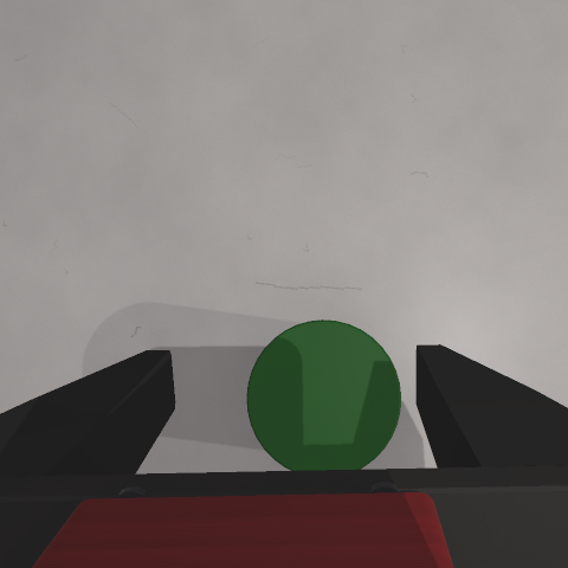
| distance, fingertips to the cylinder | 6 cm. |
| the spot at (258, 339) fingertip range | 11 cm. |
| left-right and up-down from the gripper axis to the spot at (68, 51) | 12 cm to the left, 11 cm up. |
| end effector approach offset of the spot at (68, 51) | 16 cm. |
